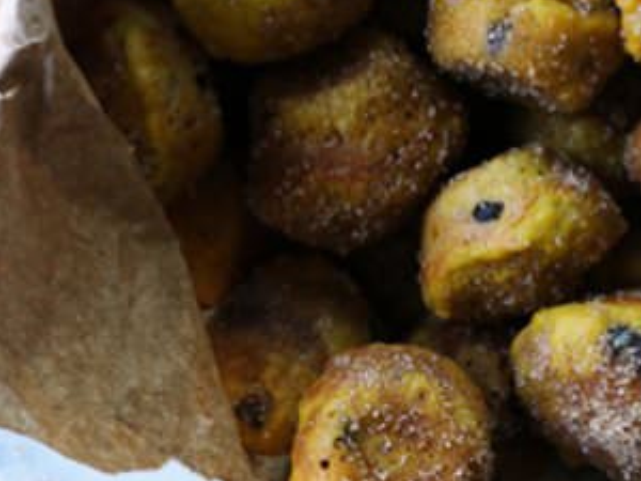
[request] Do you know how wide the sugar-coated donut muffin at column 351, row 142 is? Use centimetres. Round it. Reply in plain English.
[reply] For the sugar-coated donut muffin at column 351, row 142, the width is 5 cm.
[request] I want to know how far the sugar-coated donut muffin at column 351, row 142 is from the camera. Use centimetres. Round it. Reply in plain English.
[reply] In camera coordinates, the sugar-coated donut muffin at column 351, row 142 has a depth of 55 cm.
